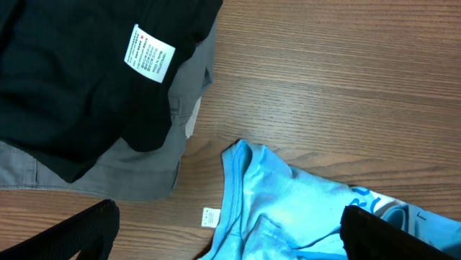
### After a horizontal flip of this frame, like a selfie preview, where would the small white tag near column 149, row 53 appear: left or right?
right

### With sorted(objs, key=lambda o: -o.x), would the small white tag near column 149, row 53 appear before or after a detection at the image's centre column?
after

